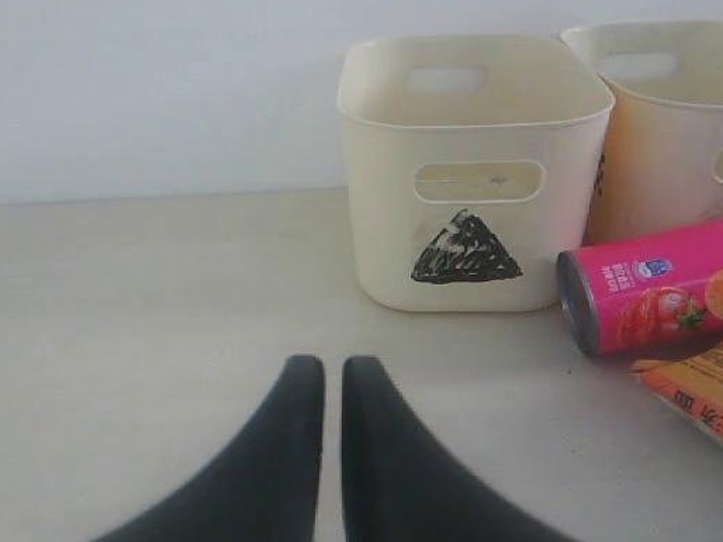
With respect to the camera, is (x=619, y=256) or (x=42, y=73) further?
(x=42, y=73)

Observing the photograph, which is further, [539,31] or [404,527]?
[539,31]

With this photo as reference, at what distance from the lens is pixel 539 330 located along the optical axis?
47.5 cm

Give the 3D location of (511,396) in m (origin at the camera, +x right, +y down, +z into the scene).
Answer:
(0.089, 0.074, 0.419)

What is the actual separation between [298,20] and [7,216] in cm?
33.4

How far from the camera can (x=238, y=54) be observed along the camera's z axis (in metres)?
0.616

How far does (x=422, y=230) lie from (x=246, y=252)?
0.634ft

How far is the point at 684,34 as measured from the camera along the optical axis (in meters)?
0.622

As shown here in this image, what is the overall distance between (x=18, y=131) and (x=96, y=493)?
0.412 meters

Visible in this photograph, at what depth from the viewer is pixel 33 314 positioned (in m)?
0.510

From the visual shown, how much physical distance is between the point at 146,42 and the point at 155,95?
0.155 ft

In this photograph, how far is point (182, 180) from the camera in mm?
679

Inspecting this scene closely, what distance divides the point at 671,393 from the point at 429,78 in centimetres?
37.0

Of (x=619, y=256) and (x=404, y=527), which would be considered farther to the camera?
(x=619, y=256)

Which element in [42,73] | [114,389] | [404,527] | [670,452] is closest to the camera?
[404,527]

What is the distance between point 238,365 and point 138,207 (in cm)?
28.5

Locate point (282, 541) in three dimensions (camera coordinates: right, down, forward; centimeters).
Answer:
(-0.7, 2.4, 6.2)

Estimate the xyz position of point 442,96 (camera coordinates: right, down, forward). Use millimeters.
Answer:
(76, -163, 644)

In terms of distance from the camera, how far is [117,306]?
516 mm

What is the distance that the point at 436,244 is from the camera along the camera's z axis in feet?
1.489

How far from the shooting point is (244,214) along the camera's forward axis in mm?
646

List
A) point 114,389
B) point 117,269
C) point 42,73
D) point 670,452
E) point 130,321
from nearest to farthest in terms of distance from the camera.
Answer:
point 670,452
point 114,389
point 130,321
point 117,269
point 42,73

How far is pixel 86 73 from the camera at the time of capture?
0.615 metres
